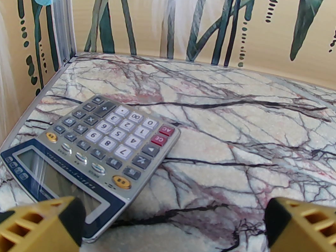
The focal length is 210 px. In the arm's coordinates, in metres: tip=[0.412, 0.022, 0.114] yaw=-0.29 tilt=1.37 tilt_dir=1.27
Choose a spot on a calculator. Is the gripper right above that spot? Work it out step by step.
Calculator: pixel (99, 142)
Spot straight below the gripper: (159, 249)
Error right in the image ≈ -0.067 m
Error up in the image ≈ 0.107 m
Image right, in the arm's axes = (cos(yaw), sin(yaw)) = (cos(-0.29), sin(-0.29)) = (0.958, -0.286)
Image up, in the arm's axes = (-sin(yaw), cos(yaw)) = (0.286, 0.958)
Move = error right × image right + error up × image up = -0.067 × (0.958, -0.286) + 0.107 × (0.286, 0.958) = (-0.034, 0.122) m
Goal = tip + move = (0.412, 0.022) + (-0.034, 0.122) = (0.378, 0.144) m
Length of the move = √((-0.034)² + 0.122²) = 0.127 m
Lined up (within 0.02 m)? 0.127 ≥ 0.02, so no
